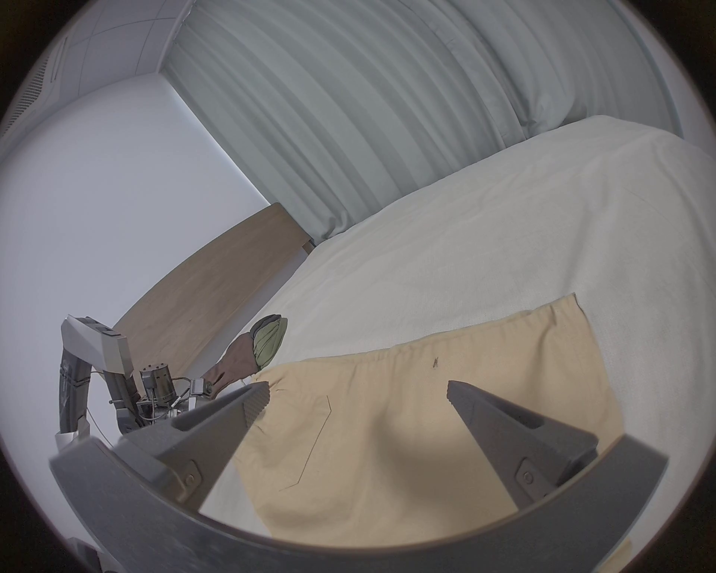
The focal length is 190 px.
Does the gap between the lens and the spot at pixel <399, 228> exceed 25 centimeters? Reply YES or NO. YES
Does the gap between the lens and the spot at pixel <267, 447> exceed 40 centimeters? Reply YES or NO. NO
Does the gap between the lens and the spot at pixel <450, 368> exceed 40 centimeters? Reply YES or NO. NO
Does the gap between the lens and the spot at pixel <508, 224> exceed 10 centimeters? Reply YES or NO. YES
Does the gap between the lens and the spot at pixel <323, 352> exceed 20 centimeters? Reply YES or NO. YES
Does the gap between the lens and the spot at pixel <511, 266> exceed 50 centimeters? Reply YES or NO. NO
